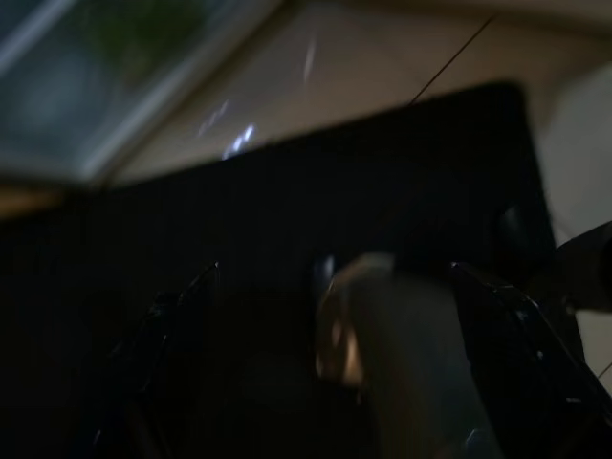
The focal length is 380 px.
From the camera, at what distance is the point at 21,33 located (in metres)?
0.310

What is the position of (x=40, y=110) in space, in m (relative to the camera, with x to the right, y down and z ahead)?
(-0.313, -0.143, 0.446)

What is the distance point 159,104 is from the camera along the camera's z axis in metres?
0.532

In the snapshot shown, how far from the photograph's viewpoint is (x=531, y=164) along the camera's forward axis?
65.1 cm

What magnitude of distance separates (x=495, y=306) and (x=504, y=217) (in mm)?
629

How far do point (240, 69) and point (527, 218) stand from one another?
539 millimetres

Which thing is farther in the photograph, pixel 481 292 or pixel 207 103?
pixel 207 103

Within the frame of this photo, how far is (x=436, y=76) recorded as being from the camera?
642 mm

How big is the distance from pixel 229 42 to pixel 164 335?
1.892 feet

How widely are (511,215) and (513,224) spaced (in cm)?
1.5

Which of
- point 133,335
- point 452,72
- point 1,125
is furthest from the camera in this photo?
point 452,72

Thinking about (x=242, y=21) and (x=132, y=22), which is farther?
(x=242, y=21)

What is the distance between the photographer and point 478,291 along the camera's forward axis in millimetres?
94

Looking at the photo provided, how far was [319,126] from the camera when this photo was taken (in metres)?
0.629

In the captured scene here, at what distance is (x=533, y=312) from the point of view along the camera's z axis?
79 millimetres

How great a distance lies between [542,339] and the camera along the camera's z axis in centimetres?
7.3

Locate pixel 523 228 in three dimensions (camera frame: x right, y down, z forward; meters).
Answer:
(0.371, -0.006, 0.645)

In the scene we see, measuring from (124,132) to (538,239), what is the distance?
67.7cm

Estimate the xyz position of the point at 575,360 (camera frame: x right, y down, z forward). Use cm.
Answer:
(5.0, 2.4, 7.0)

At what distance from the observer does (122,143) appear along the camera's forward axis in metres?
0.538

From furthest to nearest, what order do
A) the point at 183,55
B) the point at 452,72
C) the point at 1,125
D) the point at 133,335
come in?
the point at 452,72 > the point at 183,55 > the point at 1,125 > the point at 133,335

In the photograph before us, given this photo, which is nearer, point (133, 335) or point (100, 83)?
point (133, 335)

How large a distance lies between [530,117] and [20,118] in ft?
2.467
